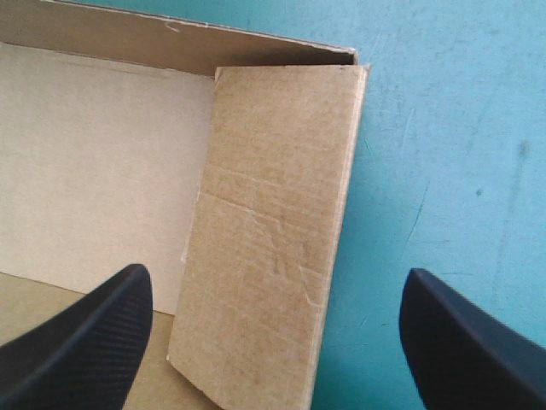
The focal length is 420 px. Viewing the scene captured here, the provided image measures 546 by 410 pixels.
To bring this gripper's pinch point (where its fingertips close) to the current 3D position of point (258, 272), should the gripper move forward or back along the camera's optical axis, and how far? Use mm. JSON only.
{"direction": "forward", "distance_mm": 81}

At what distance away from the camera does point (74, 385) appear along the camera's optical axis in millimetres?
79

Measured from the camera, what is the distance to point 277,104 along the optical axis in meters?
0.20

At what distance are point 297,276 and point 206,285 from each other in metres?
0.06

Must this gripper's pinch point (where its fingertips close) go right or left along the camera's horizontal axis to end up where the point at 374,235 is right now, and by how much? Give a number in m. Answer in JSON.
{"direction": "right", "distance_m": 0.068}

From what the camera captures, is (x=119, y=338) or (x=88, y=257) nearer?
(x=119, y=338)

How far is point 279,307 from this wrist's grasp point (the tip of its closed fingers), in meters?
0.07

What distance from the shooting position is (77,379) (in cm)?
8.0

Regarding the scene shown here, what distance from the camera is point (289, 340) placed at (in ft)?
0.62

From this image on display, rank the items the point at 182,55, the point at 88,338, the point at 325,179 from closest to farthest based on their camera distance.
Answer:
the point at 88,338 < the point at 325,179 < the point at 182,55

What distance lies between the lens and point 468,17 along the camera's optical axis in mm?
269

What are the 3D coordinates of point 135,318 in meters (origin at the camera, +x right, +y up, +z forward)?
(-0.035, -0.034, 0.108)

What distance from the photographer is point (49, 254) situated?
12.86 inches

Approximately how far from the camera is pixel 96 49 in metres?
0.29

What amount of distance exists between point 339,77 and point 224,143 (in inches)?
2.97

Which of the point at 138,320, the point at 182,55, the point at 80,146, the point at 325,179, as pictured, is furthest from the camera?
the point at 80,146

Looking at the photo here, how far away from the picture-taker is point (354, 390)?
0.953 feet

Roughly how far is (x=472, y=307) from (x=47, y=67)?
332 millimetres

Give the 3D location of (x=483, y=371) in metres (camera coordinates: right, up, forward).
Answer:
(0.039, -0.035, 0.079)

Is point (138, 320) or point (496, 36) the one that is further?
point (496, 36)

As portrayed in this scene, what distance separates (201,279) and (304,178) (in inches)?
3.47

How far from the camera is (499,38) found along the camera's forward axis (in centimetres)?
26.6

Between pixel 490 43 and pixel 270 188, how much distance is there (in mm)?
177

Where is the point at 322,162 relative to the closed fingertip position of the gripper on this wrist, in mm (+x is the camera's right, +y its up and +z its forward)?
(20, 42, 60)

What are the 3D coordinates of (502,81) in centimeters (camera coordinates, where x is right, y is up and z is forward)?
(14.4, 6.5, 26.7)

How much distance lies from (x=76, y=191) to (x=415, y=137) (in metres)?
0.25

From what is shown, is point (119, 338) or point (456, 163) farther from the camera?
point (456, 163)
